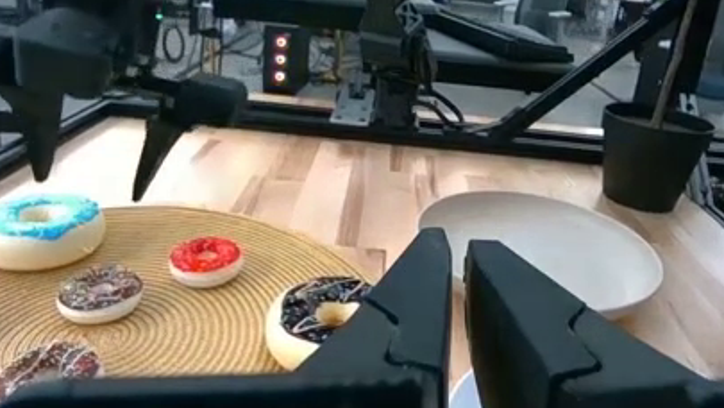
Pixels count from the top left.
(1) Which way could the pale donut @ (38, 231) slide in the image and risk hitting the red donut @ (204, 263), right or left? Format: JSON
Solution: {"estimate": "right"}
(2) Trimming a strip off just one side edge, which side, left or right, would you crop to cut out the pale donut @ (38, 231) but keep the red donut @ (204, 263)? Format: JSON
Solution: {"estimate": "left"}
